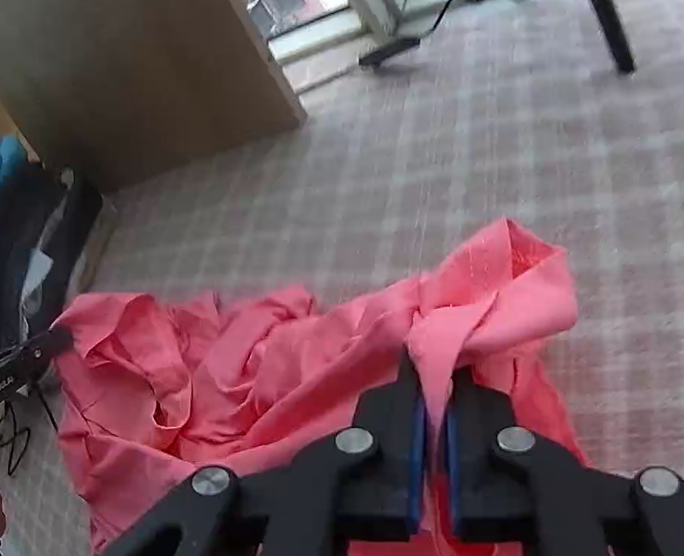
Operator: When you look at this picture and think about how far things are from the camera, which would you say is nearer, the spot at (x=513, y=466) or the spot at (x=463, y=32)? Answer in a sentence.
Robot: Weighing the spot at (x=513, y=466) against the spot at (x=463, y=32) for camera distance, the nearer is the spot at (x=513, y=466).
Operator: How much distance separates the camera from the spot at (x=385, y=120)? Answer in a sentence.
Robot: The spot at (x=385, y=120) sits 36.7 centimetres from the camera.
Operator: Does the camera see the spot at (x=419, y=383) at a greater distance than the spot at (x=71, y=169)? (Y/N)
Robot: N.
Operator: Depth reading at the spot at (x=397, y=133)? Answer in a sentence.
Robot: Along the camera's viewing axis, the spot at (x=397, y=133) is 35.0 centimetres out.
